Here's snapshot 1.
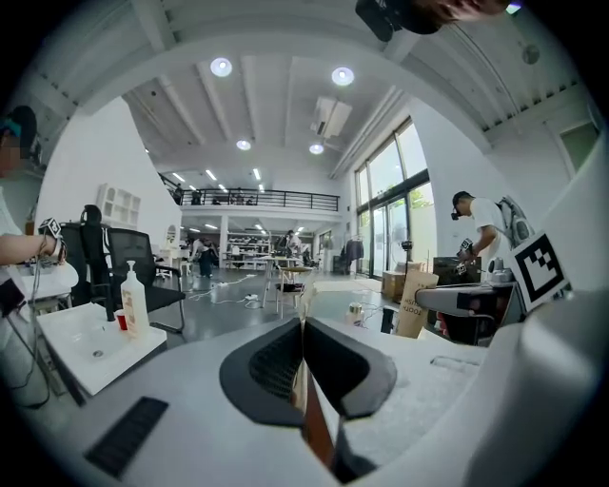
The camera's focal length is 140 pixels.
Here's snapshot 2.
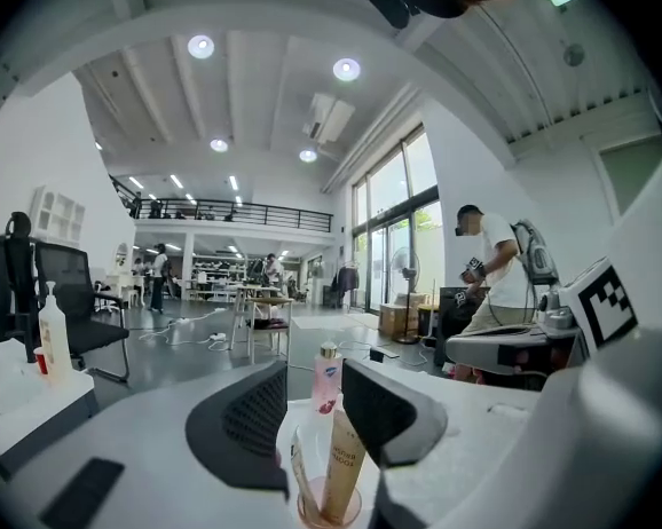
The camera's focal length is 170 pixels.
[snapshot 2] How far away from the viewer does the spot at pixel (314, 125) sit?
11.7 feet

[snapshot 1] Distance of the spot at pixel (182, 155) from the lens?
15.7 feet

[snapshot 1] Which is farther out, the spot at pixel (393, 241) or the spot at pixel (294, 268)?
The spot at pixel (393, 241)

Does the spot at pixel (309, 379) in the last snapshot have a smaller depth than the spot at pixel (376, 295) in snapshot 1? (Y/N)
Y

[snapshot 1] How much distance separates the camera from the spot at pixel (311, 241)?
23.1 feet

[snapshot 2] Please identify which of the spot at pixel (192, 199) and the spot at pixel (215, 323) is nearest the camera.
The spot at pixel (215, 323)

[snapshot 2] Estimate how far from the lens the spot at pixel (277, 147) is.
17.2 feet

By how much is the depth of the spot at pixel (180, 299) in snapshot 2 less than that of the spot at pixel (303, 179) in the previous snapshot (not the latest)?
5.6 feet

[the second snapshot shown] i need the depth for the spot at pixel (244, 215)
17.8 feet

